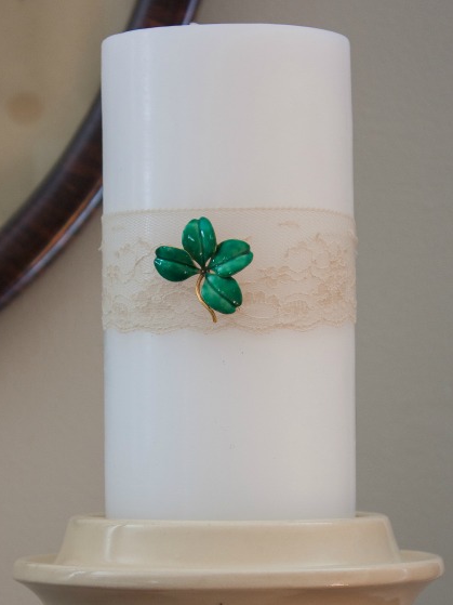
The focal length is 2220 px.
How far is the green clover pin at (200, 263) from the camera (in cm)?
66.8
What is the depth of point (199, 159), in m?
0.679
